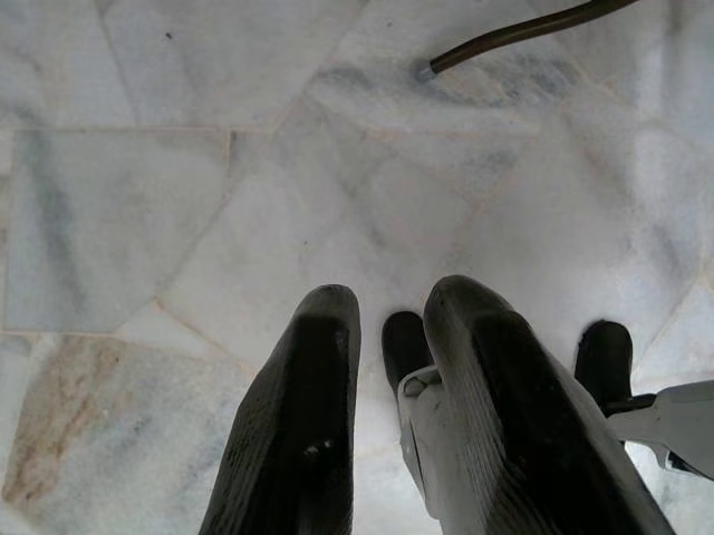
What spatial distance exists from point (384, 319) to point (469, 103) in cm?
33.5

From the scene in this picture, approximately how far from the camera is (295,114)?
0.665m

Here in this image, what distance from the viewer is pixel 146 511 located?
642 millimetres

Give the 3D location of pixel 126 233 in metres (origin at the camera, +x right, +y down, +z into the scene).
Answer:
(-0.343, -0.053, 0.664)

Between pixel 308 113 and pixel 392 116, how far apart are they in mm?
122

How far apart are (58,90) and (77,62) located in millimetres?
51

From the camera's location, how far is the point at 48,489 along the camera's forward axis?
0.650 metres

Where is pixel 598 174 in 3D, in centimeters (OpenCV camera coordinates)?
(34.1, -13.6, 64.9)

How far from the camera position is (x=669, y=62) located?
65.5 cm

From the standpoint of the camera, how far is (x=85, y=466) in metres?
0.649

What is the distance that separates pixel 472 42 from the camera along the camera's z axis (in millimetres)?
585

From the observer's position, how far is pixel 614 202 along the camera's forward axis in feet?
2.122

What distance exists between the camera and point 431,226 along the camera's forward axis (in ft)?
2.130

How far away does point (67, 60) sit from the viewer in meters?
0.678

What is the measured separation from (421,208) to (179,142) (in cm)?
36.9

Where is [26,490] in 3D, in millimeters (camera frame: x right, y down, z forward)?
(-479, 317, 651)

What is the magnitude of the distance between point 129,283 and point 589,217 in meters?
0.668

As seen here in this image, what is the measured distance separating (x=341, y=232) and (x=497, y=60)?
33.7 centimetres
